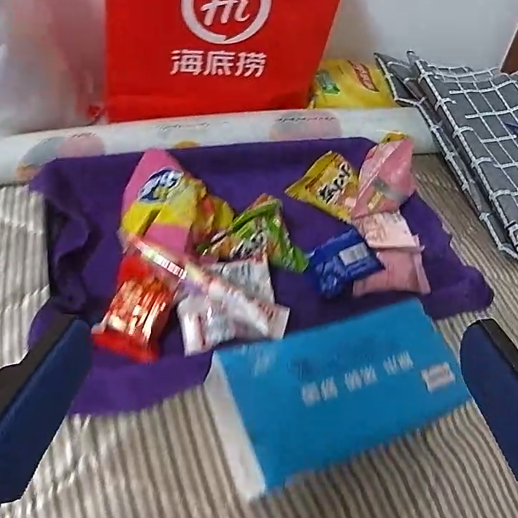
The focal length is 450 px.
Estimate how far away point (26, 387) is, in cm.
7.4
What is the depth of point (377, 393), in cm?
24.5
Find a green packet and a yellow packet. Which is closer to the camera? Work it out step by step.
Green packet: at (257, 231), depth: about 34.2 cm
Yellow packet: at (326, 185), depth: about 41.1 cm
Compare the depths: 34.2 < 41.1
Closer to the camera: green packet
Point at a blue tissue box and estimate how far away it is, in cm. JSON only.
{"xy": [302, 403], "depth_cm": 23.3}
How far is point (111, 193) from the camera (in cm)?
38.6
